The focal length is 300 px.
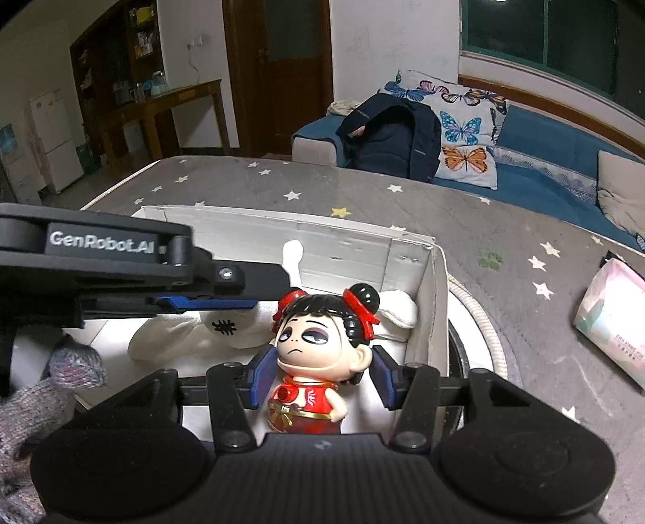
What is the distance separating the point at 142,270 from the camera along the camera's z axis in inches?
3.11

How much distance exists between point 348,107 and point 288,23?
3.768 feet

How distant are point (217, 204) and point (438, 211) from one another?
30.5 centimetres

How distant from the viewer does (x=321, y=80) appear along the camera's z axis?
5.893 ft

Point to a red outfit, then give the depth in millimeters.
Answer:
(316,399), 127 millimeters

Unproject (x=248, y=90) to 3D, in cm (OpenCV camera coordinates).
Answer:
(-58.6, -149.4, 197.2)

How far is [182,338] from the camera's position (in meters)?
0.213

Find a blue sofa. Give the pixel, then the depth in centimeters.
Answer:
[556,149], 114.0 centimeters

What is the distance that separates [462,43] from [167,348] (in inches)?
97.52

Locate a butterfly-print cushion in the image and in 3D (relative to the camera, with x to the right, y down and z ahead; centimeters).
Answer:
[464, 141], at (65.7, -64.3, 117.3)

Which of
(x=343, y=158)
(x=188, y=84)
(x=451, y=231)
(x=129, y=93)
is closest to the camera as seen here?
(x=451, y=231)

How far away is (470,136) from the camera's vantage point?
115.9 centimetres

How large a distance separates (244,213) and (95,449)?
0.706 ft

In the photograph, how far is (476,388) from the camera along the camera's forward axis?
7.5 cm

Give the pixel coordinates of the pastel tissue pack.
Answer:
[609, 319]

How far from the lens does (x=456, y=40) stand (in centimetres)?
115.8

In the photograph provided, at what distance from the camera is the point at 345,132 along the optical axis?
104.5 cm

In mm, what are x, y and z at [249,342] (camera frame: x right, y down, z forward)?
(-50, 43, 201)

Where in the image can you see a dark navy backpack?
(395, 137)

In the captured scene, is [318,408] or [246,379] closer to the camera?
[246,379]

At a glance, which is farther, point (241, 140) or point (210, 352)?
point (241, 140)

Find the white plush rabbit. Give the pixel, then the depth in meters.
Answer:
[226, 327], 0.192 meters

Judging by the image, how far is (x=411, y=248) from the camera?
0.673 ft
